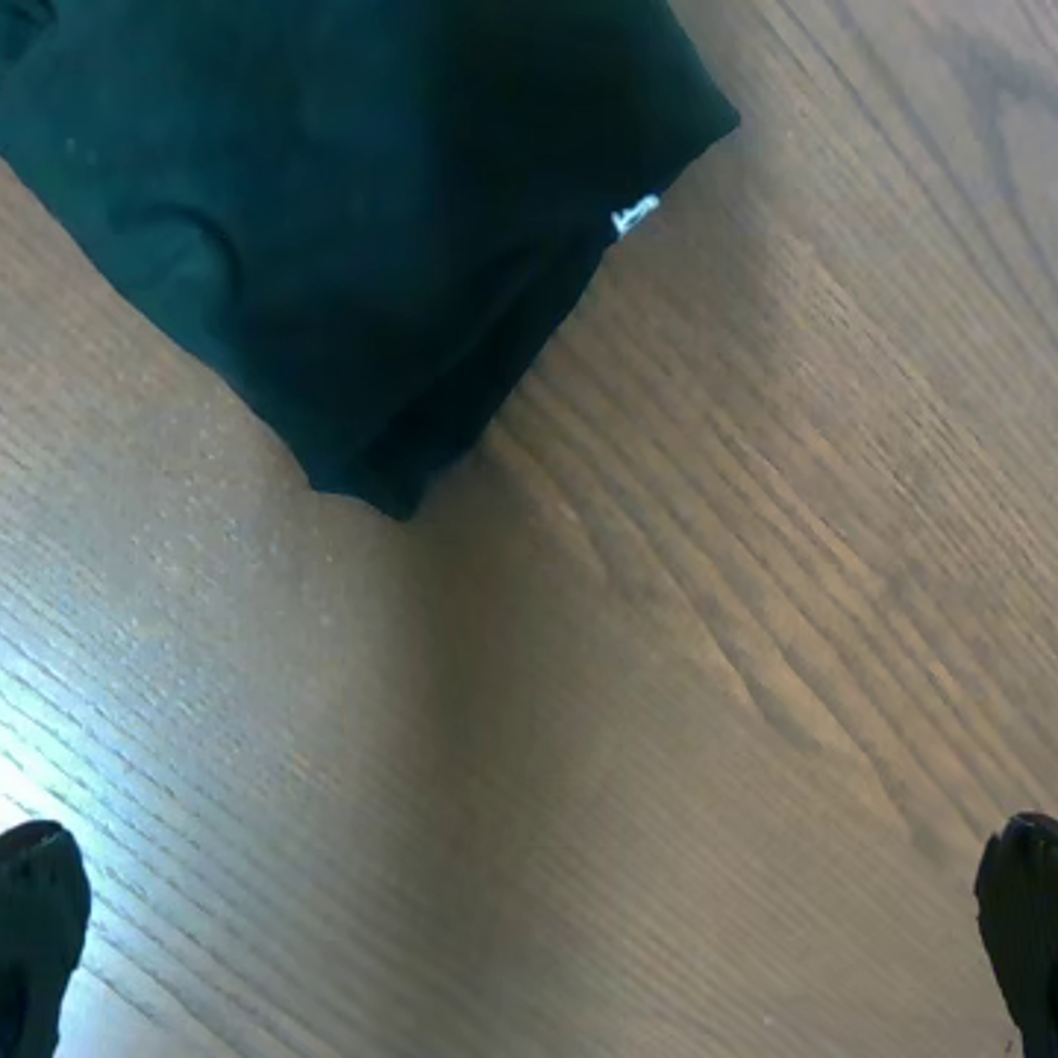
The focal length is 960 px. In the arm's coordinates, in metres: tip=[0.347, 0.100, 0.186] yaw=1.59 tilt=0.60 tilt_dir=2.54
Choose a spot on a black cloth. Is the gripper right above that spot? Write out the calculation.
Black cloth: pixel (336, 174)
Where the gripper would land: (278, 657)
Offset right in the picture ≈ 0.009 m
Offset up in the picture ≈ 0.132 m
Picture right, in the arm's axes = (cos(yaw), sin(yaw)) = (cos(1.59), sin(1.59)) = (-0.019, 1.000)
Picture up, in the arm's axes = (-sin(yaw), cos(yaw)) = (-1.000, -0.019)
Move = offset right × picture right + offset up × picture up = 0.009 × (-0.019, 1.000) + 0.132 × (-1.000, -0.019) = (-0.132, 0.006) m
New position = tip + move = (0.347, 0.100) + (-0.132, 0.006) = (0.215, 0.106) m
Length of the move = √((-0.132)² + 0.006²) = 0.132 m
Lined up (within 0.02 m)? 0.132 ≥ 0.02, so no
